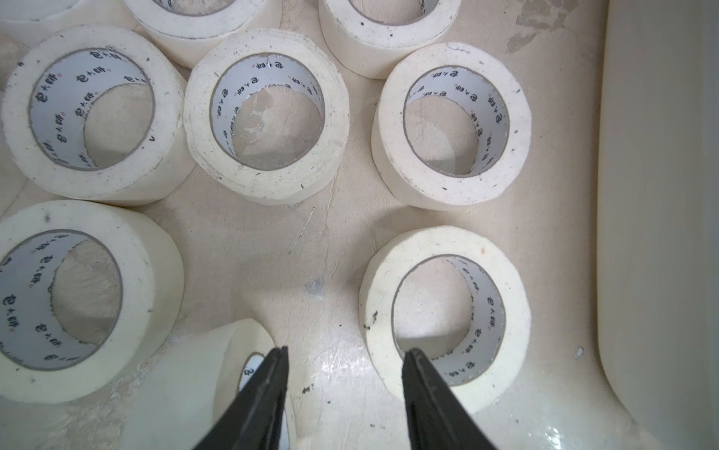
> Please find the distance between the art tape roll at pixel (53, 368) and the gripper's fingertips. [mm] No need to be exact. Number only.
191
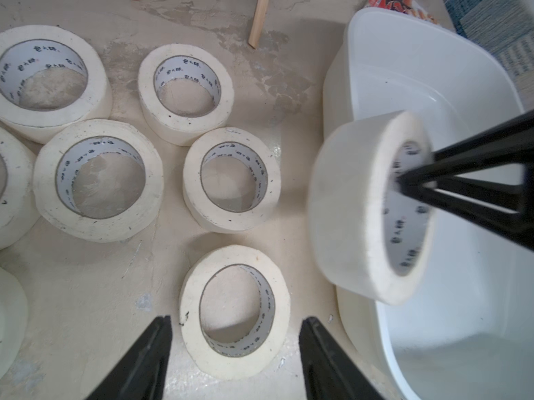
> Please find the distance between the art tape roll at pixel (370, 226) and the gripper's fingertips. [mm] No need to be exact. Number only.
82
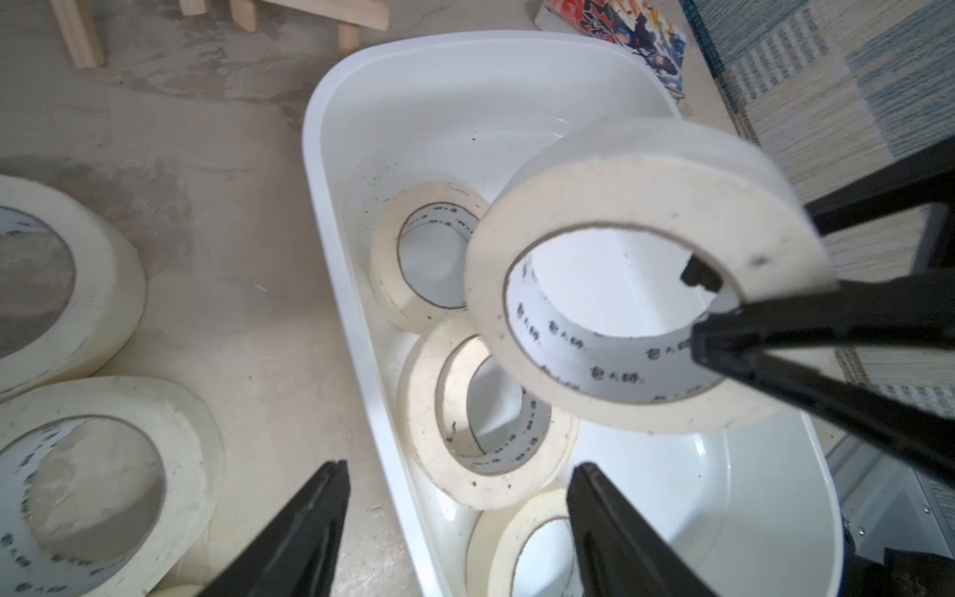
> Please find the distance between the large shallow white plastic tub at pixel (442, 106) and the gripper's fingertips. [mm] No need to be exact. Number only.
256
